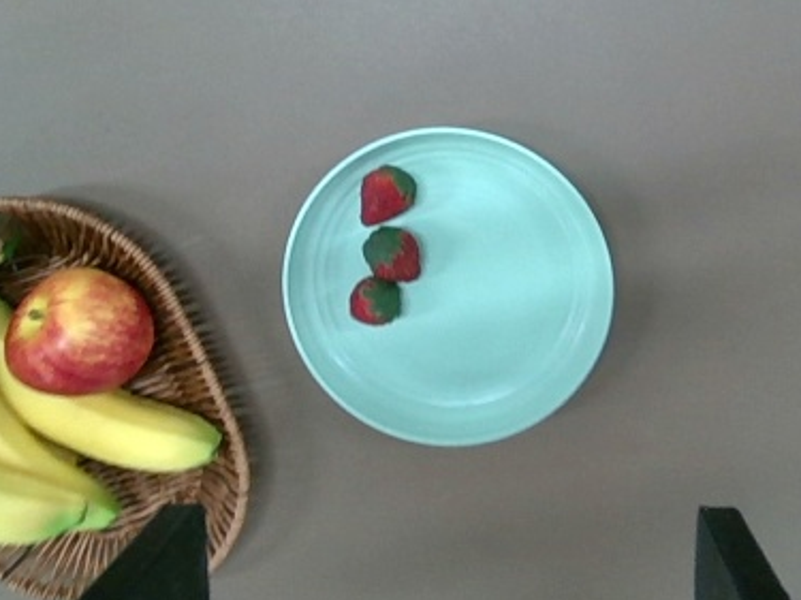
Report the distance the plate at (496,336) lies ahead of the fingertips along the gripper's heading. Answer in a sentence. The plate at (496,336) lies ahead of the gripper tips, along the gripper axis, by 0.355 metres.
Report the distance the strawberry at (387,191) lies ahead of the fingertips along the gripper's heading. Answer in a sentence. The strawberry at (387,191) lies ahead of the gripper tips, along the gripper axis, by 0.324 metres.
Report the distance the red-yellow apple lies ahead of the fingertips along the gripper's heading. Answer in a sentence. The red-yellow apple lies ahead of the gripper tips, along the gripper axis, by 0.290 metres.
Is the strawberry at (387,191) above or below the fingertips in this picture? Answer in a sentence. The strawberry at (387,191) appears above the fingertips in the picture.
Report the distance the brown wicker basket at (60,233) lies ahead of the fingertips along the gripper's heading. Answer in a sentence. The brown wicker basket lies ahead of the gripper tips, along the gripper axis, by 0.336 metres.
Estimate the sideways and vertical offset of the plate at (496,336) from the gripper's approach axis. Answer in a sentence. The in-plane displacement from the gripper axis to the plate at (496,336) amounts to 0.003 metres to the right and 0.047 metres down.
